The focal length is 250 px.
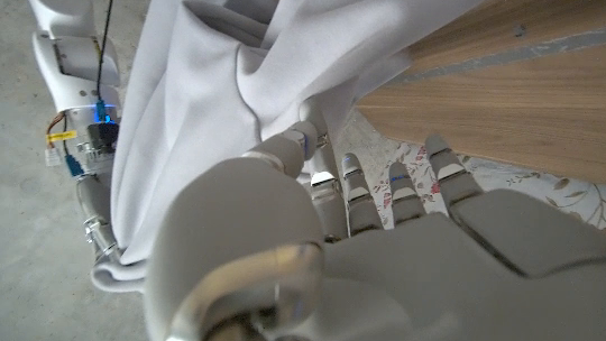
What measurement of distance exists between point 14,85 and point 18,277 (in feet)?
1.713

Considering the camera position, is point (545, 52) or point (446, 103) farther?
point (446, 103)

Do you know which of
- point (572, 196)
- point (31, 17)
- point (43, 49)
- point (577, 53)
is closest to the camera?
point (577, 53)

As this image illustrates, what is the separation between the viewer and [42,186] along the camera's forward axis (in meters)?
0.754

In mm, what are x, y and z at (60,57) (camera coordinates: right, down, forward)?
(-323, -138, 338)

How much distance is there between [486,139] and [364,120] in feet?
1.627

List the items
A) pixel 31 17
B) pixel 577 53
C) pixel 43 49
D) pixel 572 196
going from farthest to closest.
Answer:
1. pixel 31 17
2. pixel 572 196
3. pixel 43 49
4. pixel 577 53

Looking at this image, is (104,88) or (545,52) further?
(104,88)

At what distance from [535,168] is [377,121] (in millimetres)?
482

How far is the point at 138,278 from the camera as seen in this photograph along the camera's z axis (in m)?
0.314

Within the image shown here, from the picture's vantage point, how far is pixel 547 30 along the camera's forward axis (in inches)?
10.45

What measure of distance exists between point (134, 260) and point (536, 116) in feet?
1.919

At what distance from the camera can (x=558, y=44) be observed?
0.880 ft

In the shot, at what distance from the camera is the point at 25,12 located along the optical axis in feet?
2.216

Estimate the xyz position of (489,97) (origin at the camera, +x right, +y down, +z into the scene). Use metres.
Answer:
(0.309, -0.112, 0.404)

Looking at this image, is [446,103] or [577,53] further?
[446,103]

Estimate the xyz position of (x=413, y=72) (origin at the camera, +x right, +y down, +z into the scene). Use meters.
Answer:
(0.225, -0.184, 0.499)

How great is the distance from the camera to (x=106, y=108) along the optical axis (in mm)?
362

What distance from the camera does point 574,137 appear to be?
0.351 metres

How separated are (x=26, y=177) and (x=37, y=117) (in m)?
0.166

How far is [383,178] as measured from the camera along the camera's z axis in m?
0.910

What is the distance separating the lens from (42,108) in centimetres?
72.0

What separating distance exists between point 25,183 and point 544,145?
1.253 meters
